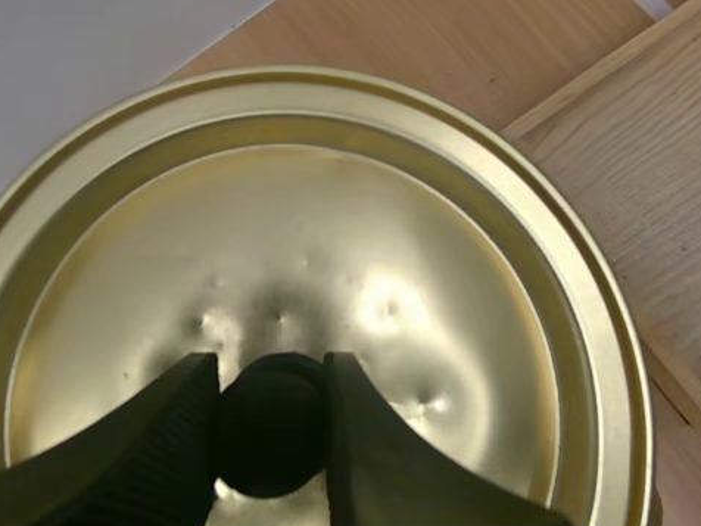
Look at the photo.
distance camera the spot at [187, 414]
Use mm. Approximately 105 mm.
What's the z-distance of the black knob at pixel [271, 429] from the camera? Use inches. Approximately 4.8 in.
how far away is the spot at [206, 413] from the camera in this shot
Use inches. 4.6 in.
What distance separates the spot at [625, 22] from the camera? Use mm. It's roughly 304 mm from the lens.
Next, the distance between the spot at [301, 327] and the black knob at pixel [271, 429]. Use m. My estimate is 0.032 m.
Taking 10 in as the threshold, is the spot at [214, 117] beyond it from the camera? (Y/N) N
